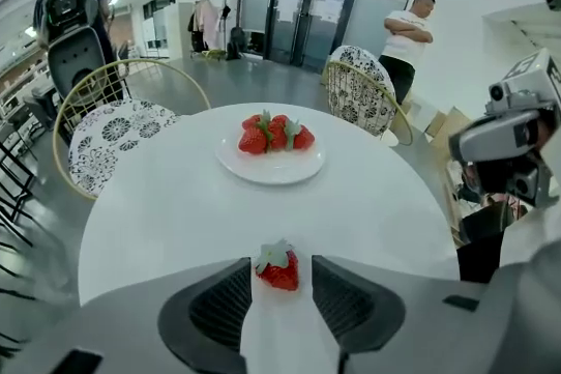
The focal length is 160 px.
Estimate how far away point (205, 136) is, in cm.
21.1
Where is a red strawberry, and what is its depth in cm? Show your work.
Pixel: (254, 140)
Opposite edges: (250, 152), (258, 127)
Apparent size = √((258 - 250)² + (152 - 127)²) = 26 px
Actual size ≈ 3.2 cm
Distance from the camera = focal length × actual size / apparent size = 160 × 3.2 / 26 = 19.7 cm
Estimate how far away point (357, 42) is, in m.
2.173
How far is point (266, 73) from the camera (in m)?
2.582
